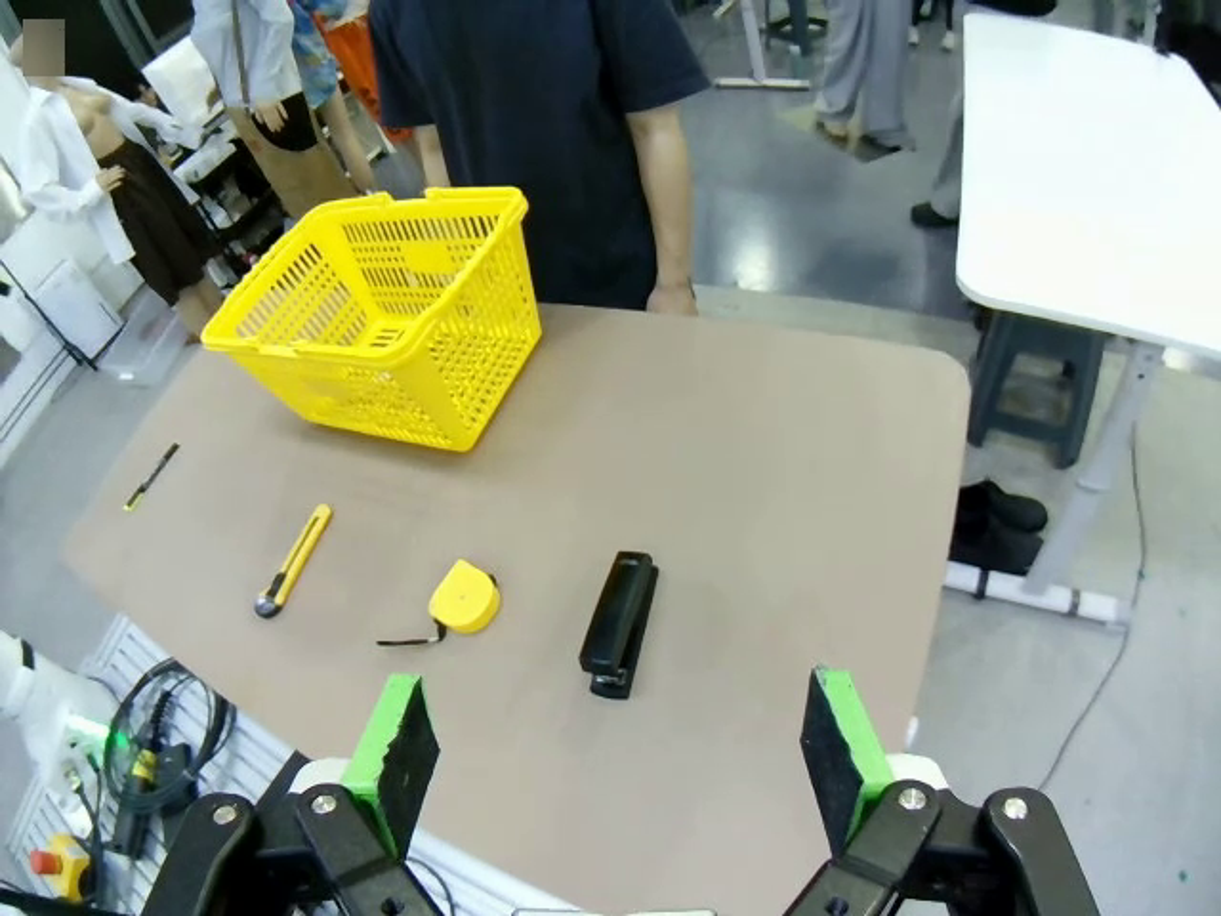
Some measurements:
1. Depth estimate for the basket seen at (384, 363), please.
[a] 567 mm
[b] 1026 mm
a
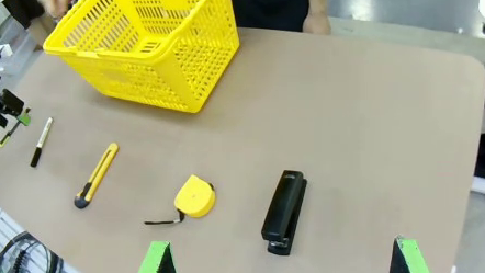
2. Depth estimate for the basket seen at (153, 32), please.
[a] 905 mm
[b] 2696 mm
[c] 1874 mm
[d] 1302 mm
a
